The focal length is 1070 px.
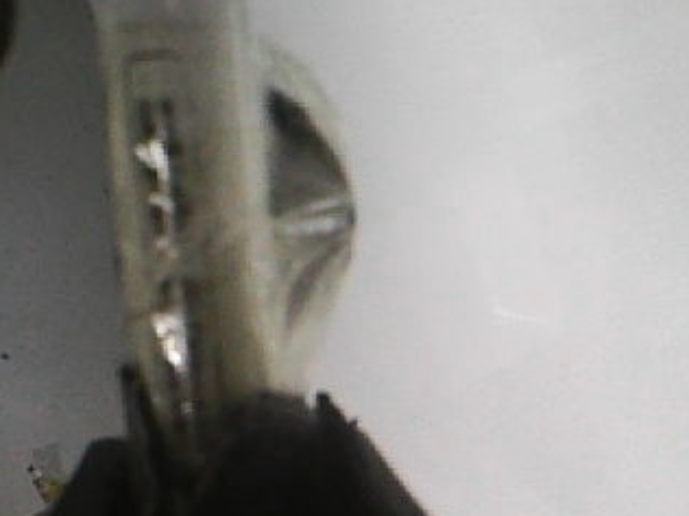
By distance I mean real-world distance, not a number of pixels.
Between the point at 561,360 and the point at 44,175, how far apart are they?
779 mm

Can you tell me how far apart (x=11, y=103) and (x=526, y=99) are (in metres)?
0.80

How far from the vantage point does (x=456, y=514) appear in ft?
1.16

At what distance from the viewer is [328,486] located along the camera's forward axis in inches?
4.16

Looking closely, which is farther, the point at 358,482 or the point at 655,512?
the point at 655,512

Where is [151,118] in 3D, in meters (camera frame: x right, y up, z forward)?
(-0.018, 0.013, 0.098)

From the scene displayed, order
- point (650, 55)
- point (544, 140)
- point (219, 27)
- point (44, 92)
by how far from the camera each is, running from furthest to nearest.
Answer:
point (44, 92) > point (544, 140) > point (650, 55) > point (219, 27)

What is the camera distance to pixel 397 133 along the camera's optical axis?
13.25 inches

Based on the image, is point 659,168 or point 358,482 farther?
point 659,168

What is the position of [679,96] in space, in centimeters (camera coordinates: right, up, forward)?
(8.4, 4.1, 28.6)

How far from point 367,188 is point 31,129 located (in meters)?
0.73

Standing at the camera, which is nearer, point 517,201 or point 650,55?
point 650,55

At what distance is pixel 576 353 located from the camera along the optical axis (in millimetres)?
316

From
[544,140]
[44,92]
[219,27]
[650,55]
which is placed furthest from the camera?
[44,92]

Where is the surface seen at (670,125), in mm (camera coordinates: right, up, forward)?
(83, 34, 288)

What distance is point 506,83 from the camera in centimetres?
31.2

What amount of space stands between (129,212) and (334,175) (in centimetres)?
2.4

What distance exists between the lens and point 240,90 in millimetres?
101

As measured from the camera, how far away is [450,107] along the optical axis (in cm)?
32.4

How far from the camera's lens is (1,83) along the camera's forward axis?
1.00m

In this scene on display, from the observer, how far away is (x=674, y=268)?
0.29 metres

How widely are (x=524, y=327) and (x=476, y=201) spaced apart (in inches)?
1.56
